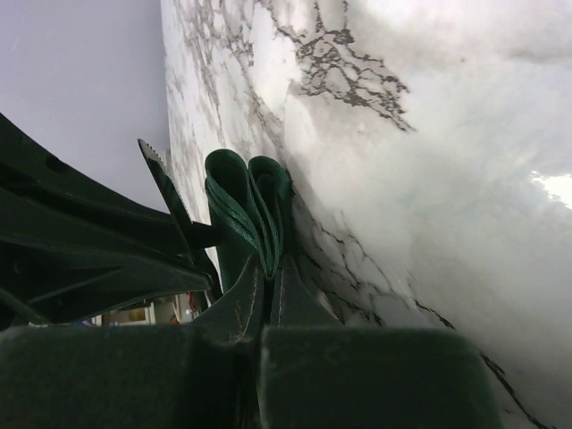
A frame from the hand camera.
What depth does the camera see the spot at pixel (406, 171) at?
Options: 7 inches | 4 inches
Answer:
4 inches
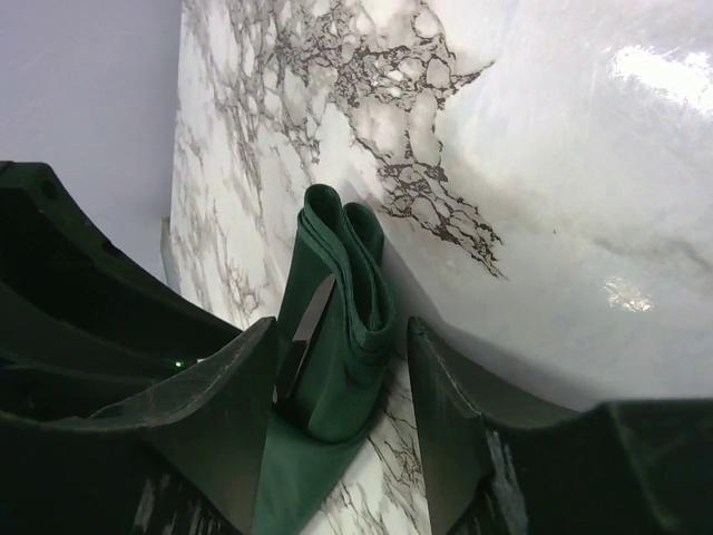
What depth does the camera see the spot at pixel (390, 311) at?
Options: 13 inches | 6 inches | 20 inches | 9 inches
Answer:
6 inches
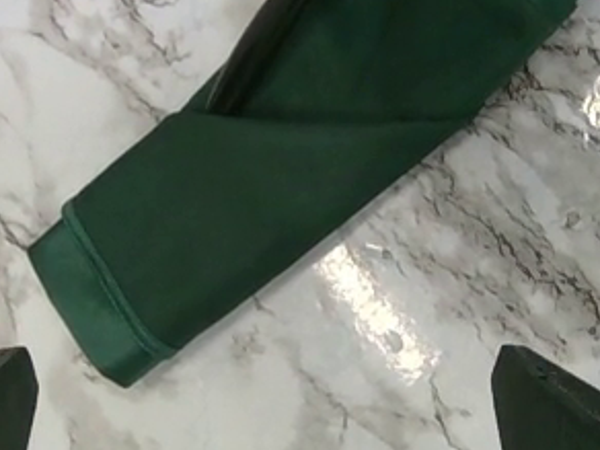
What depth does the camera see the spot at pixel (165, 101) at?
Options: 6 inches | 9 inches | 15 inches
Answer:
15 inches
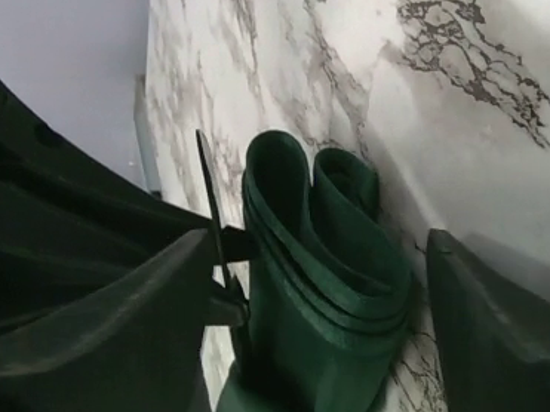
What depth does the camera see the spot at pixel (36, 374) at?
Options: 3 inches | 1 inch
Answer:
3 inches
